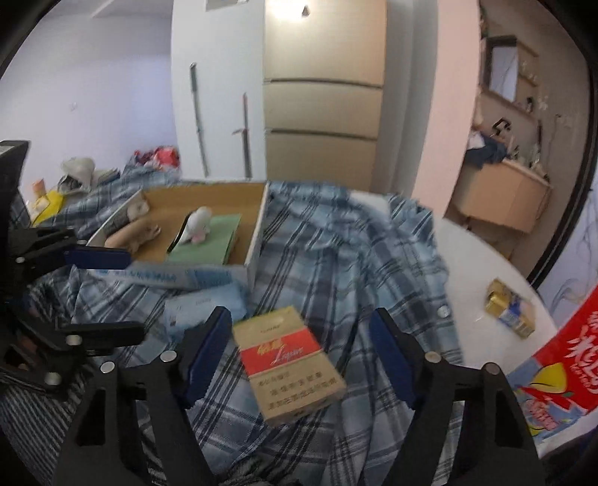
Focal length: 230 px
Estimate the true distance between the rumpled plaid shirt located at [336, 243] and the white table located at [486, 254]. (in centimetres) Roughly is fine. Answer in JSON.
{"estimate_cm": 27}

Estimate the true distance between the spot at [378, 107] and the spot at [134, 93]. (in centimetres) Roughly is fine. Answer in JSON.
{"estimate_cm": 300}

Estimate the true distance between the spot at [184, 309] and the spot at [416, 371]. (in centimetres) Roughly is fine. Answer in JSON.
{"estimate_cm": 18}

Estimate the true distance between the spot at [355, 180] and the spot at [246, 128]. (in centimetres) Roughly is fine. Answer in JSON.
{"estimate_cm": 67}

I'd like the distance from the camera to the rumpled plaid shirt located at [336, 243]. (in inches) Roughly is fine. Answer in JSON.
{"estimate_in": 11}

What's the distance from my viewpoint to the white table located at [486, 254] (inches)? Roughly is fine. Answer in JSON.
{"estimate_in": 11}

